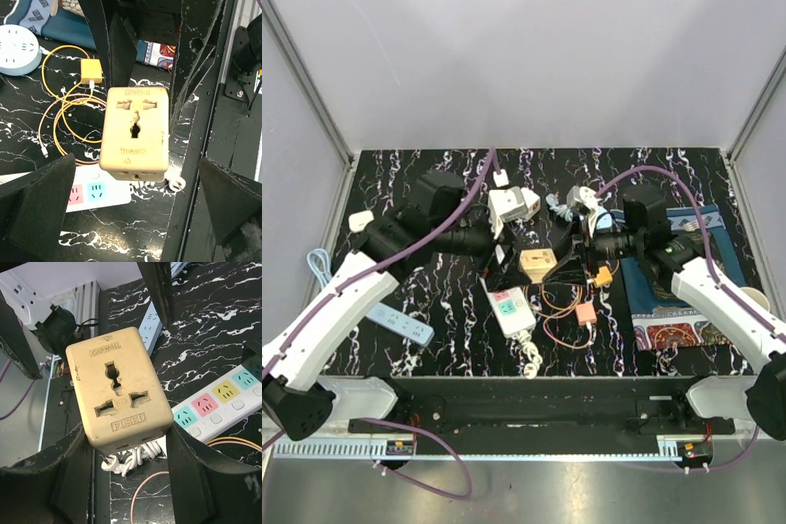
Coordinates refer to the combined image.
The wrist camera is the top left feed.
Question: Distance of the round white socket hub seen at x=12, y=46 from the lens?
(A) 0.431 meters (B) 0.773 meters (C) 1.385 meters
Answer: (A) 0.431 meters

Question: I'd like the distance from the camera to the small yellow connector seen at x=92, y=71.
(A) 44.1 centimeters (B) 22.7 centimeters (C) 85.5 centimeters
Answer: (A) 44.1 centimeters

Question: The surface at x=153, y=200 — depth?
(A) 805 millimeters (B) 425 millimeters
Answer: (B) 425 millimeters

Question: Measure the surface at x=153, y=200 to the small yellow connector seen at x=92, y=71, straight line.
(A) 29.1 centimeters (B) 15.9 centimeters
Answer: (A) 29.1 centimeters

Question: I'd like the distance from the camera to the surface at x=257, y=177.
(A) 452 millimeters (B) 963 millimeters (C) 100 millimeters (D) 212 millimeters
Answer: (A) 452 millimeters

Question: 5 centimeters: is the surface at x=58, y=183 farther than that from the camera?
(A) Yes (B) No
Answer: (A) Yes

